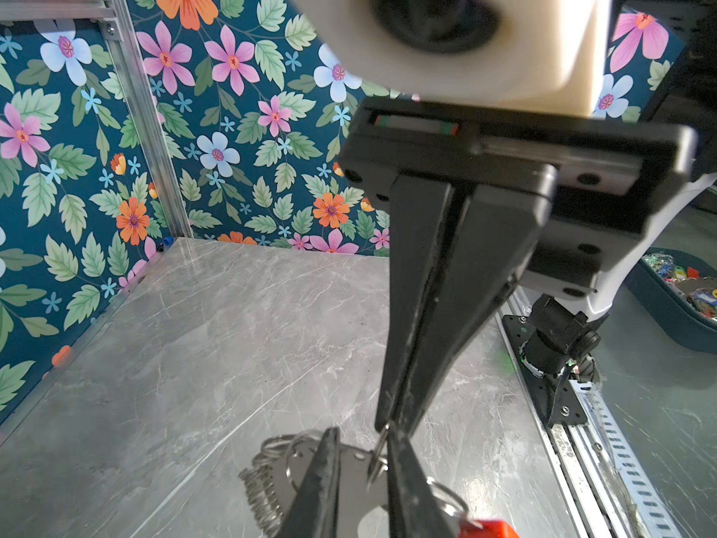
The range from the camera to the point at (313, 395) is 45 cm.
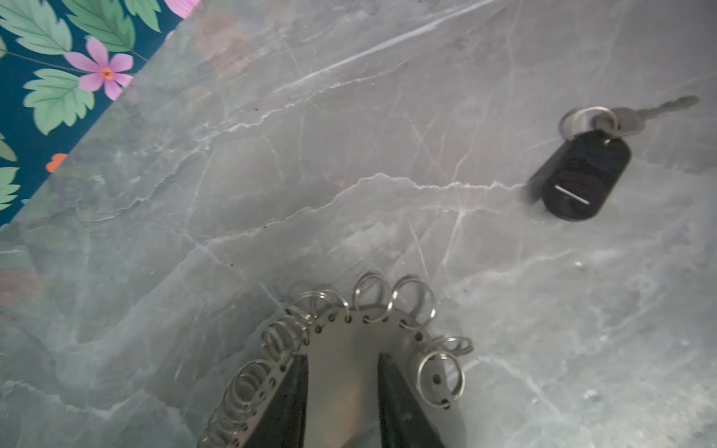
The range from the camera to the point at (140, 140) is 25 cm.
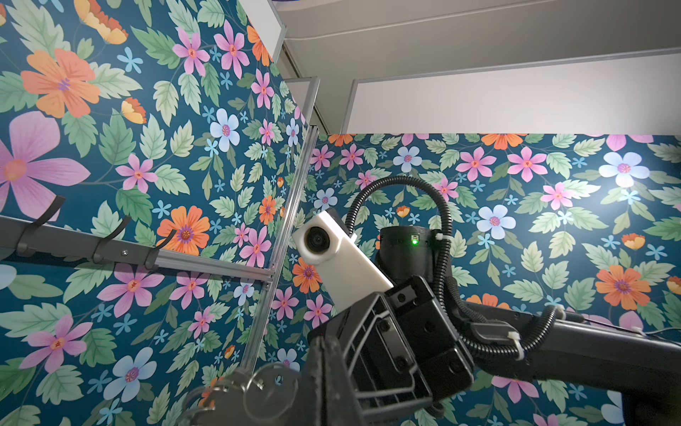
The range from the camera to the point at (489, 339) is 21 cm.
